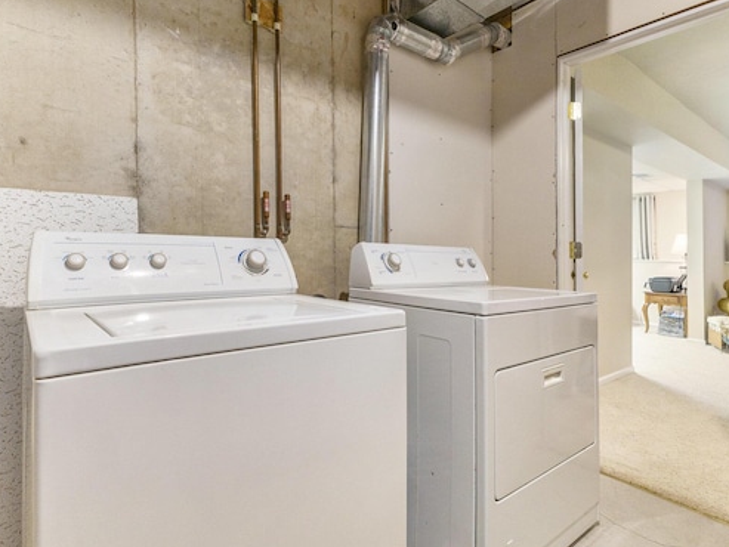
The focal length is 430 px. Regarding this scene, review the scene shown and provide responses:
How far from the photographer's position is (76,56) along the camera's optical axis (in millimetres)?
1369

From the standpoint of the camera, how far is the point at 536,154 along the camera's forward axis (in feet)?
7.34

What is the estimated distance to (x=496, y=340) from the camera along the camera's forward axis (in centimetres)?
121

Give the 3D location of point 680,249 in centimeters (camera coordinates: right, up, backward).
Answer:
(469, 36, -612)

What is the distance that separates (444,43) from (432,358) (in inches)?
62.4

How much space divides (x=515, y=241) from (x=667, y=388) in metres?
2.21

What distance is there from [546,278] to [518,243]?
0.26 metres

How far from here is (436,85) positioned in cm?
222

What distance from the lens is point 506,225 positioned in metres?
2.41

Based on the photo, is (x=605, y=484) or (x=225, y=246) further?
(x=605, y=484)

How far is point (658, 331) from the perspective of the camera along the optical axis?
18.9ft

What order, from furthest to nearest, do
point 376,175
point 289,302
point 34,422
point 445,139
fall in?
point 445,139
point 376,175
point 289,302
point 34,422

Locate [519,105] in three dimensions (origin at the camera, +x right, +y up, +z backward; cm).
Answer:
(86, 93, -230)

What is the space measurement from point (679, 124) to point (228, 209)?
13.4 ft

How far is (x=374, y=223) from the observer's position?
6.24 ft

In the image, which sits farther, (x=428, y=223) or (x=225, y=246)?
(x=428, y=223)

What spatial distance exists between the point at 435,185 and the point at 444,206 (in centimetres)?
12

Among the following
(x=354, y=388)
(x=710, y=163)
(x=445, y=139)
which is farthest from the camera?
(x=710, y=163)

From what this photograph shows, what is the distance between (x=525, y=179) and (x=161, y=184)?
1.78 meters

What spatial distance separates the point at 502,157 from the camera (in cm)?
241

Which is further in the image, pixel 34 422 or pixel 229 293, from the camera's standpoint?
pixel 229 293

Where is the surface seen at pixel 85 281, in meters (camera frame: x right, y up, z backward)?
(-0.72, -0.02, -1.13)

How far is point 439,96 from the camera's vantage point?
2.23m
